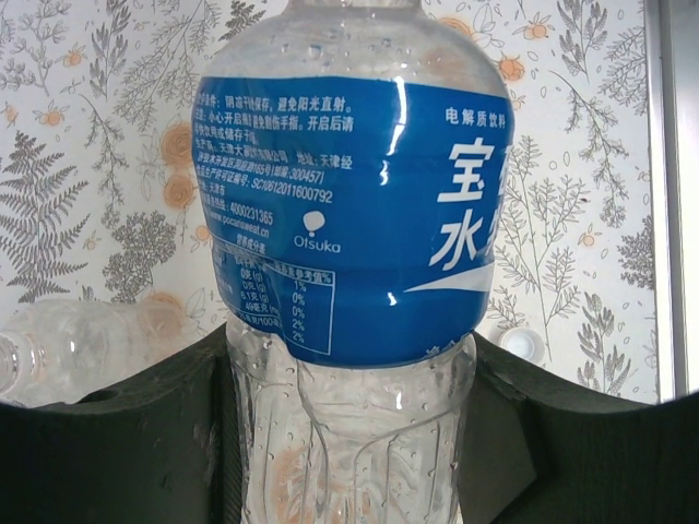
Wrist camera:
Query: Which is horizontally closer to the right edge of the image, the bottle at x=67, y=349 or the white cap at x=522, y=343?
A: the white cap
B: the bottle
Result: A: the white cap
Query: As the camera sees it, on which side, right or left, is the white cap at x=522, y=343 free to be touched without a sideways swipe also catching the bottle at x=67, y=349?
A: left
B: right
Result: B: right
